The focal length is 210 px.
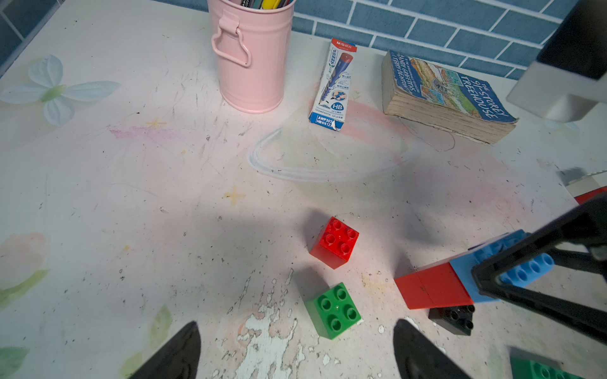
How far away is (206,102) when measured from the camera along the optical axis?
300 millimetres

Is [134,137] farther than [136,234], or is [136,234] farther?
[134,137]

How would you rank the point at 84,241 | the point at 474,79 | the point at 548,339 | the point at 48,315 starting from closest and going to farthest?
the point at 48,315, the point at 84,241, the point at 548,339, the point at 474,79

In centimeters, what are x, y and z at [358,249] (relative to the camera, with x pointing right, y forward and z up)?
(7.2, 24.8, -5.1)

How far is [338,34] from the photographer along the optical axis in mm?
441

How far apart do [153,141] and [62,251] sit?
13.7 centimetres

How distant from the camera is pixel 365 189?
284mm

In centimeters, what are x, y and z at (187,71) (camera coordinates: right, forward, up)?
(-16.5, 32.0, 18.5)

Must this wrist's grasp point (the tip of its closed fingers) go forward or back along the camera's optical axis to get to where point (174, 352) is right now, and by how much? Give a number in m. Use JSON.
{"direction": "back", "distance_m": 0.022}

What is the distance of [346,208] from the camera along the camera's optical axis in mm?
268

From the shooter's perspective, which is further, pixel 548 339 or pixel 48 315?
pixel 548 339

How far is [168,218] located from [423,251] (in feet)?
0.98

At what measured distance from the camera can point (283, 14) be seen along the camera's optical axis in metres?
0.22

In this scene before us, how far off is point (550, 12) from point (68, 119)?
0.81m

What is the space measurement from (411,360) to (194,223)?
0.22 metres

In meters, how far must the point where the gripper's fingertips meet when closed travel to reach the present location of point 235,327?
0.13

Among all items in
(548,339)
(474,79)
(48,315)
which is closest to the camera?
(48,315)

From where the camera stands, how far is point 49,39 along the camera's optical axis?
0.995ft

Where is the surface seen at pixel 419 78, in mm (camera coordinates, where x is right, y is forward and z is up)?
(206, 356, 194)

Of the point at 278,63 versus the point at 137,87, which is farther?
the point at 137,87

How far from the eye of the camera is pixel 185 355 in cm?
7.8

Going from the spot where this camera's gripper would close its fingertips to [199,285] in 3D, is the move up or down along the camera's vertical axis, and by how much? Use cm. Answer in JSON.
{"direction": "down", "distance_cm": 2.5}

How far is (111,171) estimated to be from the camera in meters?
0.24

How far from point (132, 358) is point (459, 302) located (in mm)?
269

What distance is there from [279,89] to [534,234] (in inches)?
11.39

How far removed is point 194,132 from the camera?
27.7cm

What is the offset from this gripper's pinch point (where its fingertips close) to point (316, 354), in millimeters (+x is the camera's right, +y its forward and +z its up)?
(19, 105, -83)
